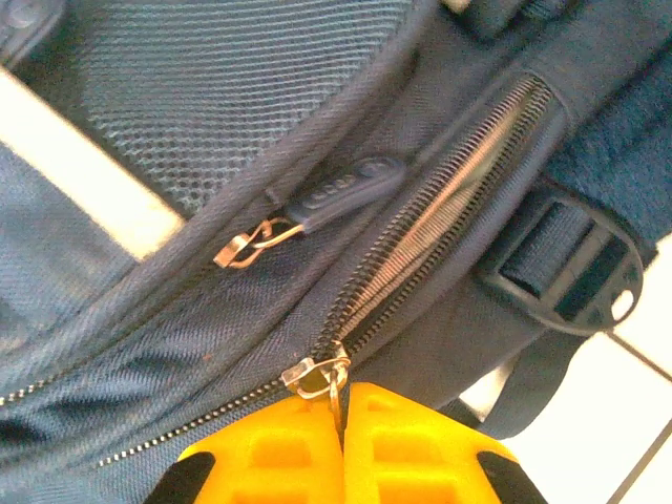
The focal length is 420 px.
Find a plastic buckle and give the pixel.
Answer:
(571, 278)

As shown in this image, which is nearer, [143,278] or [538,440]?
[143,278]

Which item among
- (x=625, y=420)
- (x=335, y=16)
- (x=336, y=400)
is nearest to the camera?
(x=336, y=400)

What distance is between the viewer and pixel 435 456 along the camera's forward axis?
2.58 inches

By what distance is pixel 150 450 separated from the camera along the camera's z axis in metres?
0.09

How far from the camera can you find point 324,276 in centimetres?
9.7

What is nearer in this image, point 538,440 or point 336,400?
point 336,400

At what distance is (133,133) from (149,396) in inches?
2.31

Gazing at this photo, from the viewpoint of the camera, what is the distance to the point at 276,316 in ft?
0.31

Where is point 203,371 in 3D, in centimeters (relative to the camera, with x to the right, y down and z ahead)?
(-2.9, 2.5, 9.0)

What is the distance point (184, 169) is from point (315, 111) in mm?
32

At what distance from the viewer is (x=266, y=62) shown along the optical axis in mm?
99

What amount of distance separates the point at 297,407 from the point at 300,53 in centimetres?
8.1

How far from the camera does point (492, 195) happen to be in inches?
4.32

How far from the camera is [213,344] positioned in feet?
0.30

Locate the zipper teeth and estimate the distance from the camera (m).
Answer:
(427,192), 0.100 m

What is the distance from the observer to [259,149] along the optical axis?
0.09 metres

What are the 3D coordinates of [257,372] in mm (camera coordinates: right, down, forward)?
(-17, 26, 92)

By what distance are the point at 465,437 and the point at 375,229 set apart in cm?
4.9
